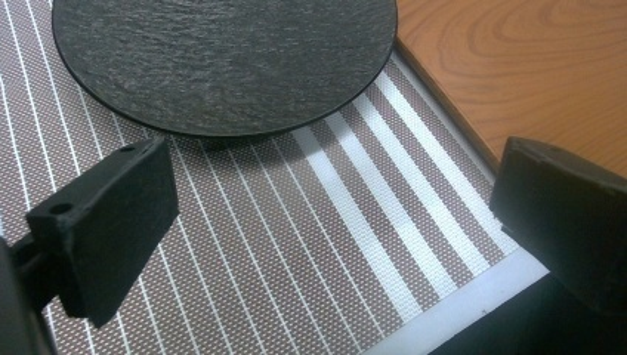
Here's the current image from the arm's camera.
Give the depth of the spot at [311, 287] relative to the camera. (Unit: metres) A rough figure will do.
0.16
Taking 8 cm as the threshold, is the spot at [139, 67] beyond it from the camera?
yes
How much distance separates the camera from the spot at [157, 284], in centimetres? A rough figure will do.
15
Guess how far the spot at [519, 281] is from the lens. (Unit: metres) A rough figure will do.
0.17
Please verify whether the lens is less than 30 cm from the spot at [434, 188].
yes
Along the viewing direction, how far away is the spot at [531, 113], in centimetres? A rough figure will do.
21
